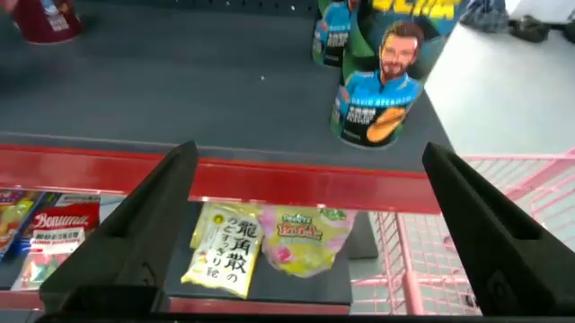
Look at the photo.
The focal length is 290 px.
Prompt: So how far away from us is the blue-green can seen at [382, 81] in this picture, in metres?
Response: 0.212 m.

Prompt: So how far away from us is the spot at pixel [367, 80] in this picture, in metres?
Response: 0.215 m.

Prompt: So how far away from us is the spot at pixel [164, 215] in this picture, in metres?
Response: 0.094 m.

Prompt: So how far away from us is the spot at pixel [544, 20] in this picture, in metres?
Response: 2.758 m.

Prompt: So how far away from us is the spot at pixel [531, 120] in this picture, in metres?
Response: 1.911 m.

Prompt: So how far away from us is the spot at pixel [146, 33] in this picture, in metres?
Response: 0.381 m.

